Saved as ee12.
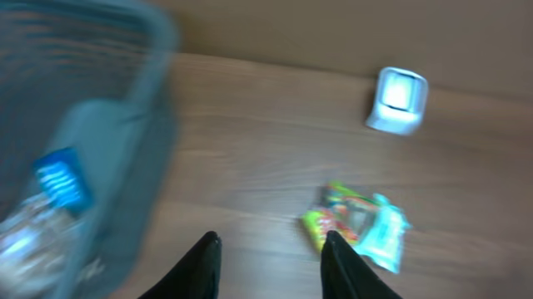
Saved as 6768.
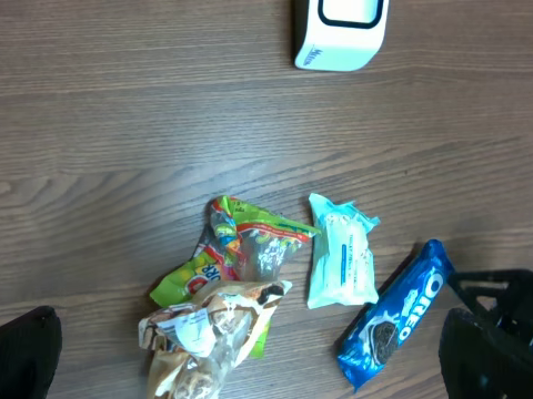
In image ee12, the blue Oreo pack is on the left.
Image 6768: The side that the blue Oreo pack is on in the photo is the right.
